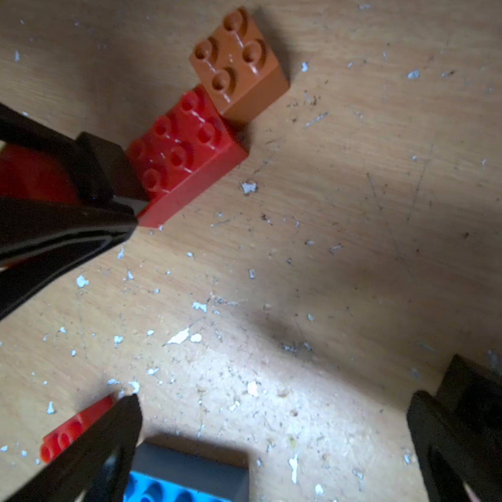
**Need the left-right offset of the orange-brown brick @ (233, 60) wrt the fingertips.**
left: 1.6 cm

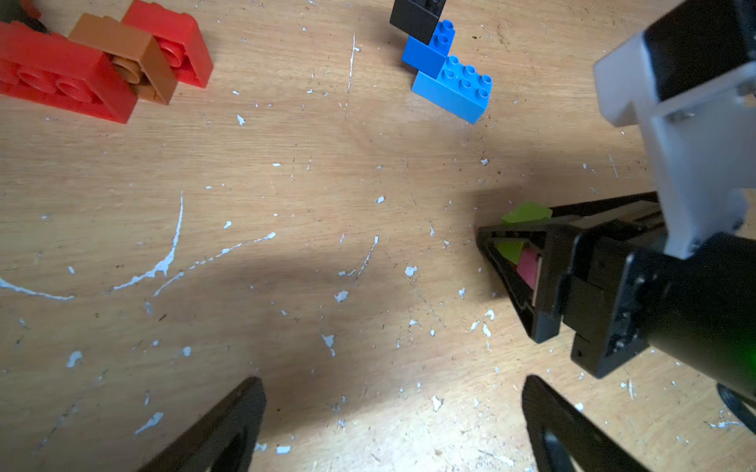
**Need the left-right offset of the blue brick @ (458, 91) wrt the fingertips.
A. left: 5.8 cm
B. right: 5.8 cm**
B

